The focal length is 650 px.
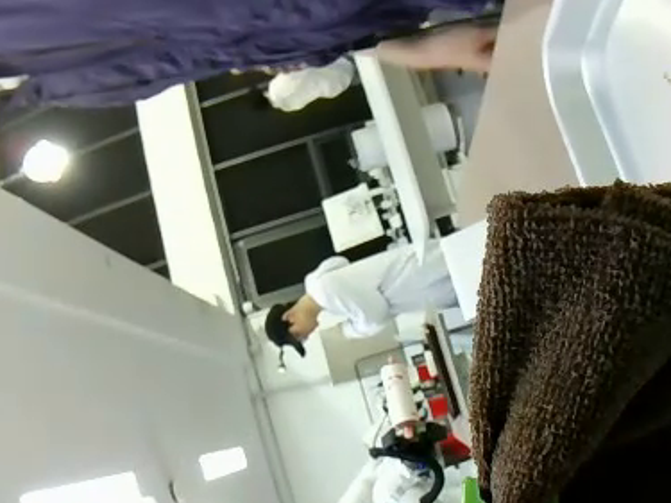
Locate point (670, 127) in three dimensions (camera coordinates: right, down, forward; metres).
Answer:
(0.190, -0.076, 0.339)

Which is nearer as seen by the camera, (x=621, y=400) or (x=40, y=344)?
(x=621, y=400)

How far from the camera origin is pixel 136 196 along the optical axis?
593.3 cm

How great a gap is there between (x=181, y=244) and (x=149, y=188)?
63.1 centimetres

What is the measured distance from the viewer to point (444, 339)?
2438mm

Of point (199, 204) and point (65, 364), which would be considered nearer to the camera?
point (65, 364)

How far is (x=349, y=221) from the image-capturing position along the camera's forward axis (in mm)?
5446

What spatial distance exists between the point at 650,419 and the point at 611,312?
28 mm

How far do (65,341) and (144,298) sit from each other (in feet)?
3.942

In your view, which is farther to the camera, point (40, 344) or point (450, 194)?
point (40, 344)

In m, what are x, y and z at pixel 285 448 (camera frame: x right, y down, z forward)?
(-0.473, 1.781, 5.756)

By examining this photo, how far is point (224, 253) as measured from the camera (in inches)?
231.61

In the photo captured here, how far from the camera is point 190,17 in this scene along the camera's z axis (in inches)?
23.76

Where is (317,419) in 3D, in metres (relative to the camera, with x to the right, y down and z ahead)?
(-0.174, 1.523, 5.808)

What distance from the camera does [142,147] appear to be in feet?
19.751

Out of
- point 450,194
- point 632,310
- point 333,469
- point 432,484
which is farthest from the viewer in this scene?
point 333,469

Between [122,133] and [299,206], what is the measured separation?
1.873m

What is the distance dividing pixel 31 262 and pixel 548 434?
3208mm

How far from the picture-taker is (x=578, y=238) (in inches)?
4.28

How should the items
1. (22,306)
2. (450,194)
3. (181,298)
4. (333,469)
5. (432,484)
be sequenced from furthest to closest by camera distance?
(333,469) > (181,298) > (22,306) > (450,194) > (432,484)

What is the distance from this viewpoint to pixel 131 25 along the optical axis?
601 mm

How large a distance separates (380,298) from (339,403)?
3292 mm

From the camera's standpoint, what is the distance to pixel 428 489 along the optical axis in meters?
1.199
